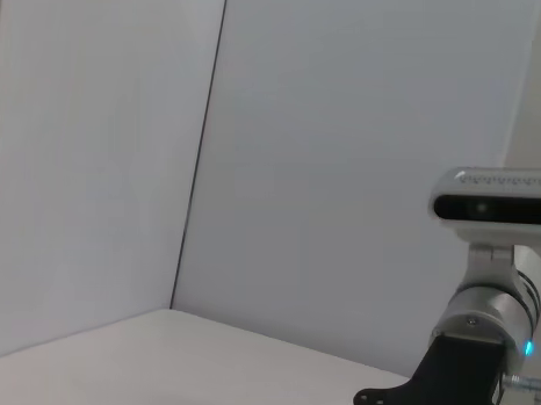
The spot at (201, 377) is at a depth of 728 mm.
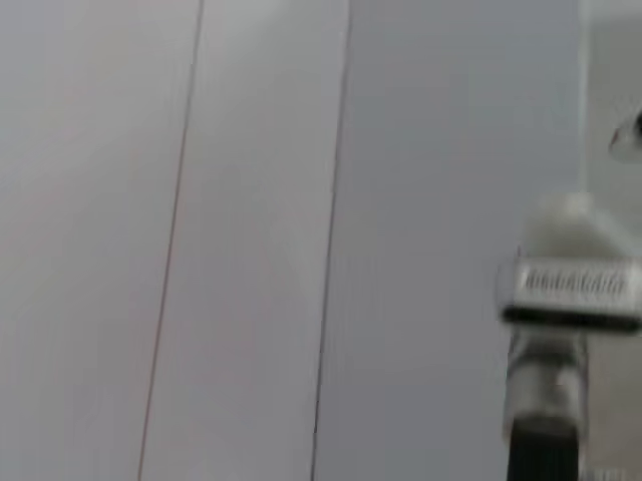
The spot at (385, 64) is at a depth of 1055 mm.
